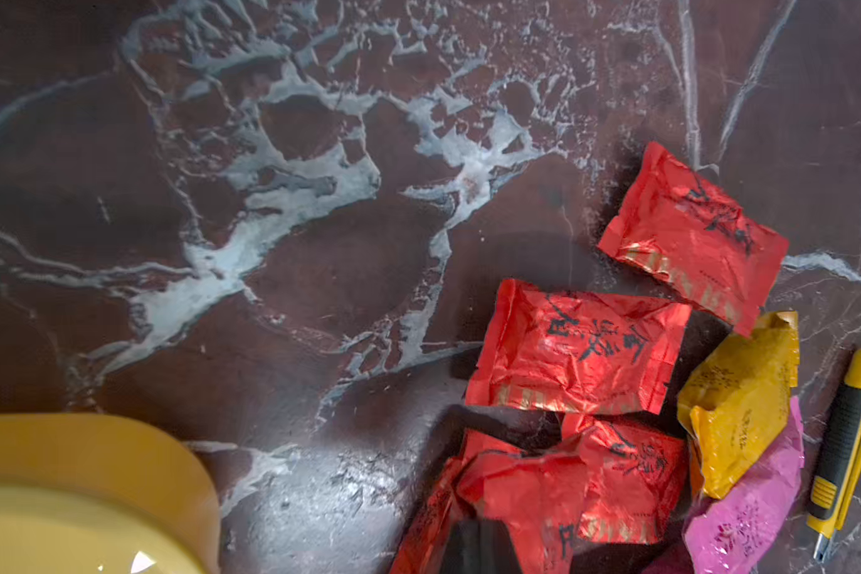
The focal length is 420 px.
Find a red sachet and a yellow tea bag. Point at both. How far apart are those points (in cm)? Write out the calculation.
Red sachet: pixel (680, 230), depth ≈ 19.9 cm
Yellow tea bag: pixel (735, 395), depth ≈ 20.8 cm
Offset across the image ≈ 8.1 cm
Depth offset = 20.8 - 19.9 = 0.9 cm
Straight-line distance = √(offset across the image² + depth offset²) = √(8.1² + 0.9²) = 8.1 cm
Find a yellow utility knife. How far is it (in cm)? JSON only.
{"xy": [860, 400], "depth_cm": 30.4}
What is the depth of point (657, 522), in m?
0.223
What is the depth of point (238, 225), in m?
0.147
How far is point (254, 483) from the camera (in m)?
0.163
